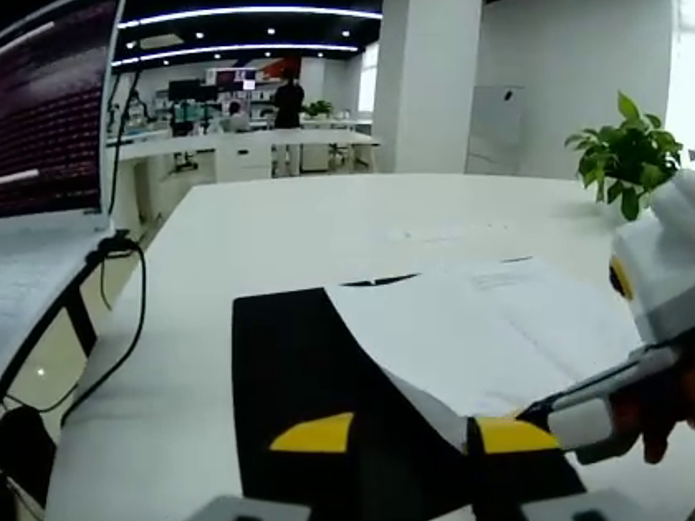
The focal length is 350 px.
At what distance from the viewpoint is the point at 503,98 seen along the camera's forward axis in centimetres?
301.7

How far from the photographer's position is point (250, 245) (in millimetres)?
594

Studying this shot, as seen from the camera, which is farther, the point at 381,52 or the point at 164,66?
the point at 164,66

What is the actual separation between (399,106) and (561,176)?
5.155ft

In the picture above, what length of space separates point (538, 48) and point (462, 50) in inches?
35.02

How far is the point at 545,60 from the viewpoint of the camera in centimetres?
256.5

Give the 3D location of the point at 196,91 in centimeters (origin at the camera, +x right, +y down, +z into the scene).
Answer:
(-252.5, -260.7, 472.4)

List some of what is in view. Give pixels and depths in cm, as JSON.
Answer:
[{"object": "white pillar", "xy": [427, 60], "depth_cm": 255.8}, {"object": "potted plant", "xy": [629, 157], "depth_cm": 68.4}]

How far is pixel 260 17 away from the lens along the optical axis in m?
4.907

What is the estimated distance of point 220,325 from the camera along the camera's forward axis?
0.381 metres

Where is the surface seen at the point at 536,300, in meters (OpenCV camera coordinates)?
(0.242, 0.053, 0.401)

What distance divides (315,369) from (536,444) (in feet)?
0.856

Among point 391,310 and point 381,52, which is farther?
point 381,52

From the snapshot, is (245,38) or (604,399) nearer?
(604,399)

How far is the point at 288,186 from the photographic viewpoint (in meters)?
1.001

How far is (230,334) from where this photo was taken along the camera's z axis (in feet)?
1.197

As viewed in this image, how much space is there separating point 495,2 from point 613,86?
6.880 ft

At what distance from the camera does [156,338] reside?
0.351 m
